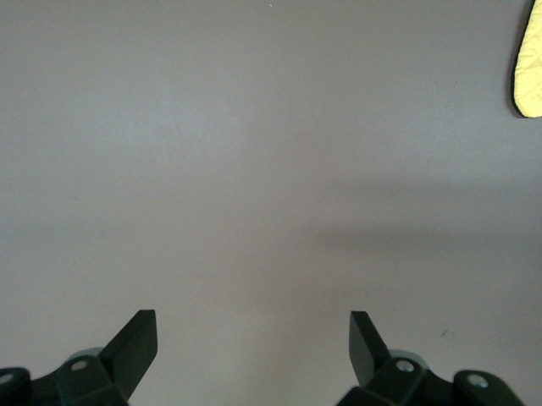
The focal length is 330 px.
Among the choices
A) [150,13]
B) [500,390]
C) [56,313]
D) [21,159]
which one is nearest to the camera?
[500,390]

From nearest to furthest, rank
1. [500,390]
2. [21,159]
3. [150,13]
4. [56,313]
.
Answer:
1. [500,390]
2. [150,13]
3. [21,159]
4. [56,313]

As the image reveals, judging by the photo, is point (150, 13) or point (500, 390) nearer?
point (500, 390)

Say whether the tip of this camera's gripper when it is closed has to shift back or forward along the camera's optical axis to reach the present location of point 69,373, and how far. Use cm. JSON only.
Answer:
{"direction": "back", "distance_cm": 6.4}

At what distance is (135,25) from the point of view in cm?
55.8

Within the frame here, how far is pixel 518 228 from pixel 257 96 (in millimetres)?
539

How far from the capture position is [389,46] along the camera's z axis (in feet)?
1.822

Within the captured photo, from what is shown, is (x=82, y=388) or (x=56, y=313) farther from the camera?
(x=56, y=313)

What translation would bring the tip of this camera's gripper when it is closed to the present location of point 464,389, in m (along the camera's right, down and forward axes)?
(0.065, -0.010, -0.072)

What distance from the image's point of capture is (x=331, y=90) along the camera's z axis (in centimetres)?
56.8

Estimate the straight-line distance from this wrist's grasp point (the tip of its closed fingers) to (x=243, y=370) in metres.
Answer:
0.569

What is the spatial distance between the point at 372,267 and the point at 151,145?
0.467 meters

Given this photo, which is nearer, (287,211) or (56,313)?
(287,211)

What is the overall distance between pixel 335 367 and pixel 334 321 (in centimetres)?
10.0

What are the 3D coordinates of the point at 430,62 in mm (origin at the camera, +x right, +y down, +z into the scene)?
(269, -248, 558)

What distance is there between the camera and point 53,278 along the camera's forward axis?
63.8 cm

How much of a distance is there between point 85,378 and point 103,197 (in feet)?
1.892

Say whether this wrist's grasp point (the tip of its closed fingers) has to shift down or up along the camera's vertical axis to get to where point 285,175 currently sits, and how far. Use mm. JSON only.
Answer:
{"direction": "up", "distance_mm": 118}

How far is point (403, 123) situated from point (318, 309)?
0.378 metres

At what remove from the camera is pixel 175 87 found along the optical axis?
0.573 meters

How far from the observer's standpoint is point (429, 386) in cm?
10.0

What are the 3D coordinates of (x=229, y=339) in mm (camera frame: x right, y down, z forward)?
(-87, 265, 651)

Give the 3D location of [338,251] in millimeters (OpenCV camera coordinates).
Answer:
(121, 84, 616)

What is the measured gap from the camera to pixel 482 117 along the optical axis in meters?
0.572

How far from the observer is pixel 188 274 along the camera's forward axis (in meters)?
0.631

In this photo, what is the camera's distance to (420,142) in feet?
1.905

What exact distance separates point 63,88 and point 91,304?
41.1 cm
